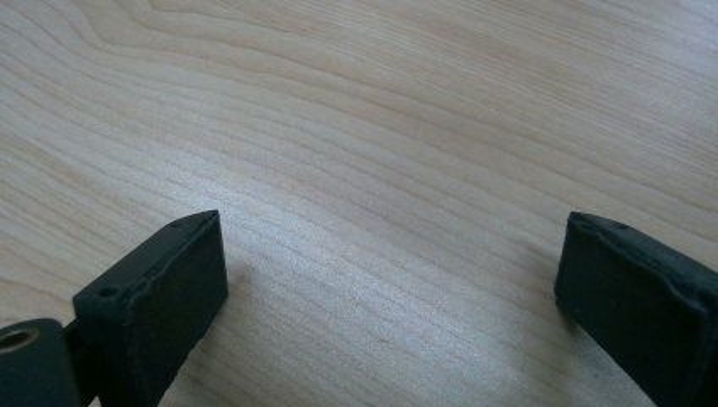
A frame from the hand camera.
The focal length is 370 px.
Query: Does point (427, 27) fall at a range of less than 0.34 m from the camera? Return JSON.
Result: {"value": true}
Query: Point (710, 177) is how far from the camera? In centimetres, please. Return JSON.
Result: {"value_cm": 11.6}
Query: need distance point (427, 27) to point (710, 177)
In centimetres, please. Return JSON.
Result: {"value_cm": 10.9}
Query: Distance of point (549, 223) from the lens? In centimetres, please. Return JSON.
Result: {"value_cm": 11.1}
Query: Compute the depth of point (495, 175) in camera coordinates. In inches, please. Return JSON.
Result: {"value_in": 4.7}
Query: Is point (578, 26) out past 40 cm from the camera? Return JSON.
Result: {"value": false}
